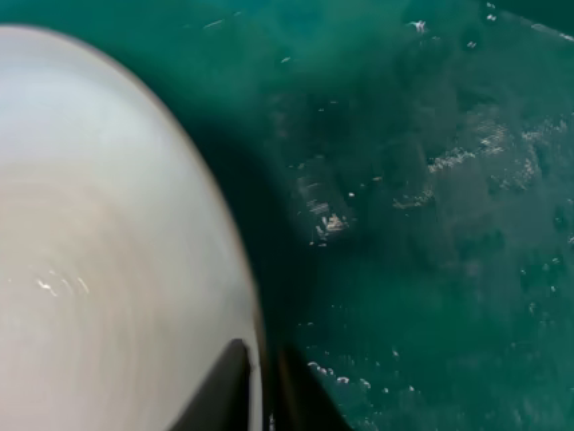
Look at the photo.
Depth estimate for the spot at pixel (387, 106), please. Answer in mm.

Approx. 125 millimetres

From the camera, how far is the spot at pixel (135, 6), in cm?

Approx. 13.4 centimetres

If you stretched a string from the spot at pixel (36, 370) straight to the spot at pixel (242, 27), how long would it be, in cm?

Approx. 13.3 centimetres

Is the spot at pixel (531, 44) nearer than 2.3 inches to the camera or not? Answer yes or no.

No

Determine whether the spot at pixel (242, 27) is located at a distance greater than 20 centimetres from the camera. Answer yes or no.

No

